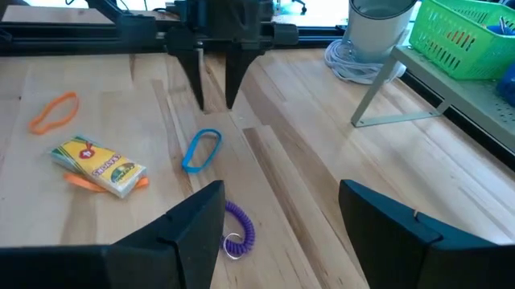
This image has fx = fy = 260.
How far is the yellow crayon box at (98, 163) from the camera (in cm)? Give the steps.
Real size ≈ 3.8 cm
Edge pixels: (90, 179), (106, 148)
Apparent size = √((106 - 90)² + (179 - 148)²) = 35 px
Depth = focal length · real size / apparent size = 260 · 3.8 / 35 = 28.2 cm
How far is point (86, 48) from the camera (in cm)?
41.9
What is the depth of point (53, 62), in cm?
39.5
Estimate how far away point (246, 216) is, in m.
0.274
